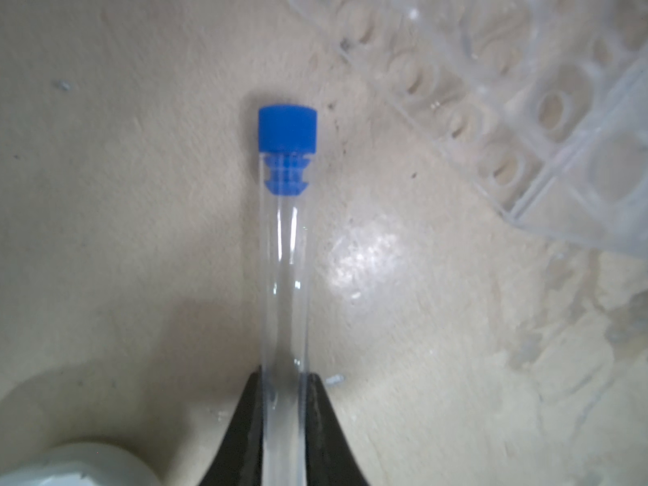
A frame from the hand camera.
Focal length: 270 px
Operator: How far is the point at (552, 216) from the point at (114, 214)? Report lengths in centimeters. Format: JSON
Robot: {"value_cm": 14.2}
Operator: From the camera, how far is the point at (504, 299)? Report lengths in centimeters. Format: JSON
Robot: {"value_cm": 10.9}
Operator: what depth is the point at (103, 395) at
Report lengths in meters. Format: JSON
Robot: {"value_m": 0.085}
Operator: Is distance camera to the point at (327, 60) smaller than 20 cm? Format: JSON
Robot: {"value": true}
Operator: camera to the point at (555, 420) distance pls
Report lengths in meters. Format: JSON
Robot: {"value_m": 0.130}
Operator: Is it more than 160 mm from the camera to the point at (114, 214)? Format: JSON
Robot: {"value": false}
